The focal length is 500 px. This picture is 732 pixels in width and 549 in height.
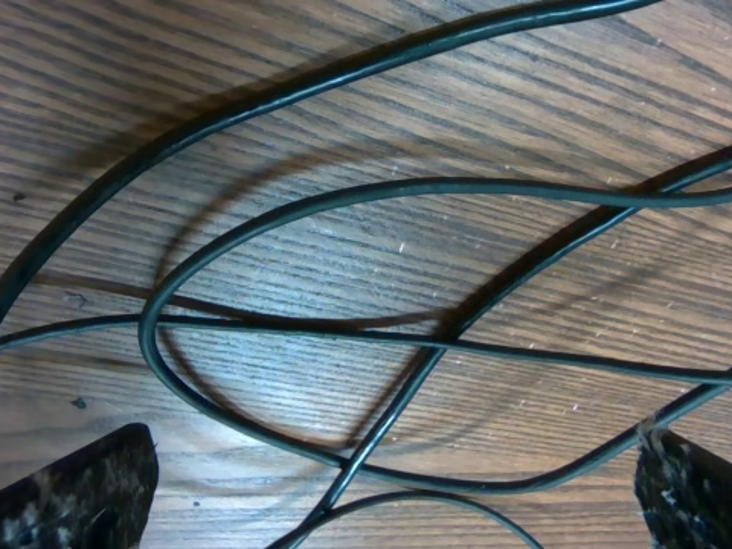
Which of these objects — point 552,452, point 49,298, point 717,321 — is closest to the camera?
point 49,298

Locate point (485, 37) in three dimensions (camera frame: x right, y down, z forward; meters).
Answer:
(0.027, -0.054, 0.111)

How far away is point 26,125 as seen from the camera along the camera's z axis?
119 millimetres

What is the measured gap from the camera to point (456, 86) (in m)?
0.119

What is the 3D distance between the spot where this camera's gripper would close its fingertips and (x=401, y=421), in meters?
0.085

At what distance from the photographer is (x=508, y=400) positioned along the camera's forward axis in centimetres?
17.6

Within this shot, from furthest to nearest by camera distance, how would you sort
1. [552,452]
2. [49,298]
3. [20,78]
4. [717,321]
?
[552,452]
[717,321]
[49,298]
[20,78]

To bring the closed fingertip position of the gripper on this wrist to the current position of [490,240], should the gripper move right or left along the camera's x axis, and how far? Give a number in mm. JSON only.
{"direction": "right", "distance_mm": 30}

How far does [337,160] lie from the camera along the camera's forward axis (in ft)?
0.416

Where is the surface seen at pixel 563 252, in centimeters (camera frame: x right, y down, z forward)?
(5.8, -0.6, 14.2)

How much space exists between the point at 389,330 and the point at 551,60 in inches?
3.46

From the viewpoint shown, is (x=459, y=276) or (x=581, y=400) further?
(x=581, y=400)

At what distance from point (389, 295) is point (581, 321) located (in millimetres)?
66

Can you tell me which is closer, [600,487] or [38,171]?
[38,171]

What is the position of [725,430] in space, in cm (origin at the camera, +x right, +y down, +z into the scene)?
(15.0, 6.5, 19.5)

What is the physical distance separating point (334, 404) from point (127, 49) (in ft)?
0.389

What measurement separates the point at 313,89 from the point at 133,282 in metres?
0.074

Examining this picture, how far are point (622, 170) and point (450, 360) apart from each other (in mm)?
79

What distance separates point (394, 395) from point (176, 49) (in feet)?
0.395

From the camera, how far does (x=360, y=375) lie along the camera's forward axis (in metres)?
0.165

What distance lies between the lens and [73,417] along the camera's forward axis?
166 mm

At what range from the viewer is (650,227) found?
0.467 ft

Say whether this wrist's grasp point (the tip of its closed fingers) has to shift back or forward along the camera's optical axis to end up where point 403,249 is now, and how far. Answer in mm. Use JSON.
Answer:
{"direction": "forward", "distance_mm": 46}

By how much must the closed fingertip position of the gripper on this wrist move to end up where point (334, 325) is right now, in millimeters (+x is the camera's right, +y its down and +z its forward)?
(-15, -18, 58)

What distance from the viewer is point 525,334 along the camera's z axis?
0.161 m

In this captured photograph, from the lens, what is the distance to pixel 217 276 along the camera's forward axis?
0.142 m

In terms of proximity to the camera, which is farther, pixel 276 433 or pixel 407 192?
pixel 276 433
